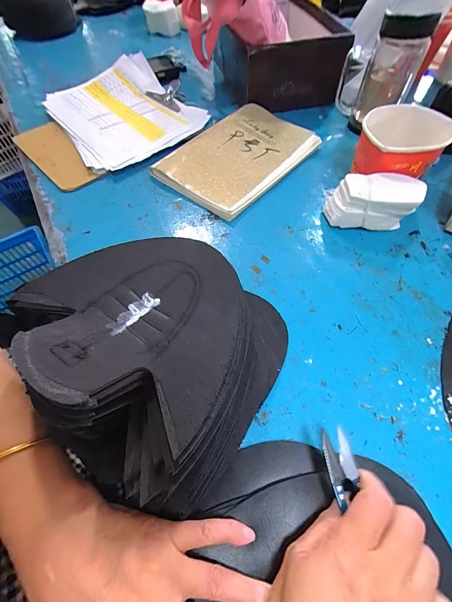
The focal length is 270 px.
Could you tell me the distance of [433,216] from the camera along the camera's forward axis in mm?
397

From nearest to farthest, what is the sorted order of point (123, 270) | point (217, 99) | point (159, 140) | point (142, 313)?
point (142, 313)
point (123, 270)
point (159, 140)
point (217, 99)

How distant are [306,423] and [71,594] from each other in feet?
0.667

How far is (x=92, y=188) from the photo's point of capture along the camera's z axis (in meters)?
0.451

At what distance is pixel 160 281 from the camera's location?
0.811ft

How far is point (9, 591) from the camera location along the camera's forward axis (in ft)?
0.702

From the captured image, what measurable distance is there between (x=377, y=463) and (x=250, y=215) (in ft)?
1.088

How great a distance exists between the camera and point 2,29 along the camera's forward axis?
906 millimetres

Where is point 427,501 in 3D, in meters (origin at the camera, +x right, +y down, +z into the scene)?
(0.166, 0.166, 0.227)

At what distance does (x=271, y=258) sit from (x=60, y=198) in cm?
35.2

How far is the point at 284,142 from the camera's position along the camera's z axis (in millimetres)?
481

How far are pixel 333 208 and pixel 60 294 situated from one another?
13.75 inches

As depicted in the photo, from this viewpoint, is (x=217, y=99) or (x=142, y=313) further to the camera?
(x=217, y=99)

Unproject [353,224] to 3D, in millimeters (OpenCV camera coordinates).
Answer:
(175, -106, 377)

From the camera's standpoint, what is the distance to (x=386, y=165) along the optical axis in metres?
0.369

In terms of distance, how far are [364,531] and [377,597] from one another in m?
0.029

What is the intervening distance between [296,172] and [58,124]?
1.584ft

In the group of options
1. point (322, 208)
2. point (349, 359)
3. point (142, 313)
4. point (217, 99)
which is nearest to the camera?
point (142, 313)

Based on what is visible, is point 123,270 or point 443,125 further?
point 443,125

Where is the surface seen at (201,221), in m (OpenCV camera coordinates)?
(-0.036, -0.118, 0.409)

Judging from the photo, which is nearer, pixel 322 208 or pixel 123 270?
pixel 123 270

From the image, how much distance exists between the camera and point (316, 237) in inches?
15.05

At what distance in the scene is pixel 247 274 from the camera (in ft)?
1.164
